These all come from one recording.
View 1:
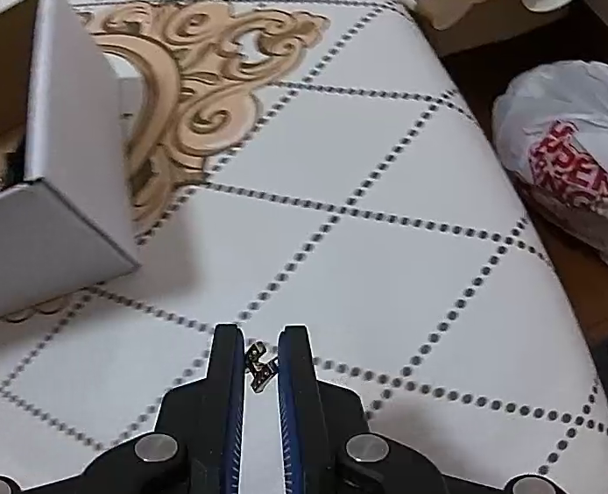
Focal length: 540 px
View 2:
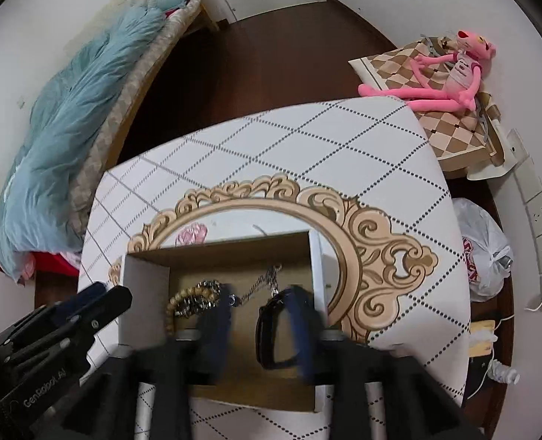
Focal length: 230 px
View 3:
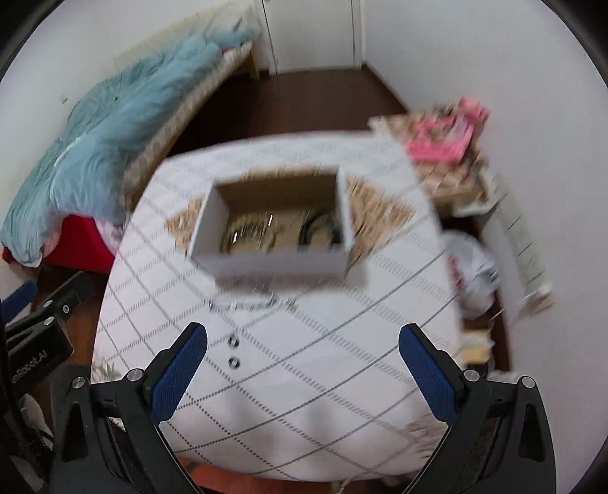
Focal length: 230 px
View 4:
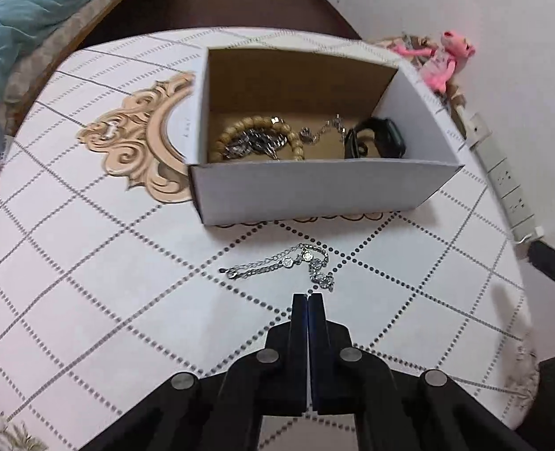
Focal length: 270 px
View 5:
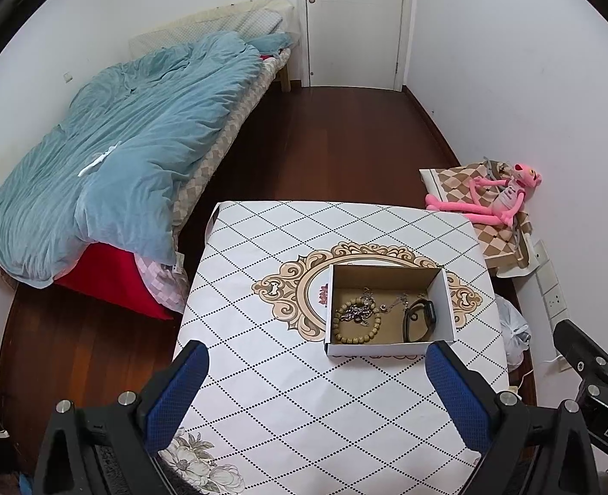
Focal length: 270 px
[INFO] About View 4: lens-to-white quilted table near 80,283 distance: 154 mm.
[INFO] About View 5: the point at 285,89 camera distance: 2085 mm.
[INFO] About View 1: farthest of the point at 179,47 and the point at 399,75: The point at 179,47.
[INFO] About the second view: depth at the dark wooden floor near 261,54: 1152 mm.
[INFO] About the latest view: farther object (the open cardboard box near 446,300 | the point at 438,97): The point at 438,97.
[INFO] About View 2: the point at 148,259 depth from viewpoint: 209 mm.
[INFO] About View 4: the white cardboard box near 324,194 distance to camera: 171 mm.
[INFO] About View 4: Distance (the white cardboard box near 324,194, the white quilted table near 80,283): 182 mm.
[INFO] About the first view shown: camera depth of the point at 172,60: 263 mm.
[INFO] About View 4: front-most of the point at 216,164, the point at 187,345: The point at 216,164.
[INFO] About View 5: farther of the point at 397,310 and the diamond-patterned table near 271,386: The point at 397,310.
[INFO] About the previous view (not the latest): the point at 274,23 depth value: 1240 mm.
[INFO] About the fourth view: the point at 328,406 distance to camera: 62 mm.
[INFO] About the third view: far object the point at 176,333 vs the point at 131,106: The point at 131,106.
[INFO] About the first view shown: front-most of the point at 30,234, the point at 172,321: The point at 30,234.
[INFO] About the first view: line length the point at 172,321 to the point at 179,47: 150 mm.
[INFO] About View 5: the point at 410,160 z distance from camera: 1410 mm.
